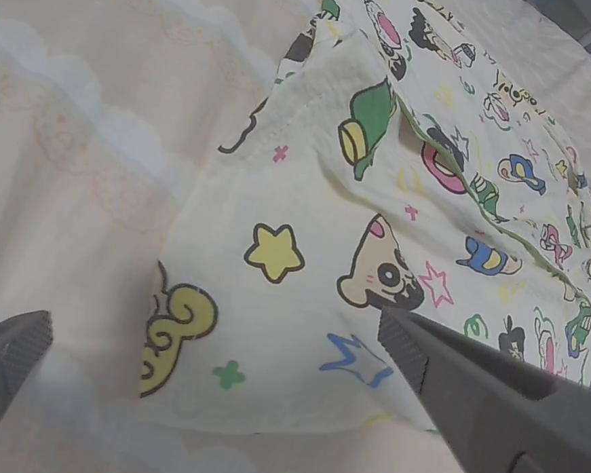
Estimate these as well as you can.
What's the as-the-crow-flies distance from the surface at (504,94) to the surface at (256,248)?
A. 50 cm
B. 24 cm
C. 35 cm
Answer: C
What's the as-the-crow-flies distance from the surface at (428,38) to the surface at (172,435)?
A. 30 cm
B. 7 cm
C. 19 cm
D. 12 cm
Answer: A
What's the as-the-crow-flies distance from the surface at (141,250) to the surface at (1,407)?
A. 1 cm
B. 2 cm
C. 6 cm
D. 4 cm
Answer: C
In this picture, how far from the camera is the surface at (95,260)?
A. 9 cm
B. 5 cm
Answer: A
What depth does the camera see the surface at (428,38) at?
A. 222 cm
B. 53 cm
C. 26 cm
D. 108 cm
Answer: C
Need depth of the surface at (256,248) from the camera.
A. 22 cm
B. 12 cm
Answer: B
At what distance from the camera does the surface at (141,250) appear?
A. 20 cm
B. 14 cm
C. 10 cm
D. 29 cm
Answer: C
